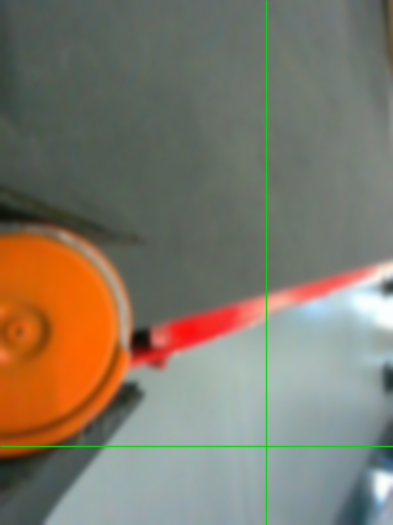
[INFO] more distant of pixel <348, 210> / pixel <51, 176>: Pixel <348, 210>.
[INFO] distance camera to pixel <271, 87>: 22 inches.
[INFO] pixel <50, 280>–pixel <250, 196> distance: 18 inches.
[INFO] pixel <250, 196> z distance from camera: 19 inches.
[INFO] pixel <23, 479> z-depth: 2 inches.
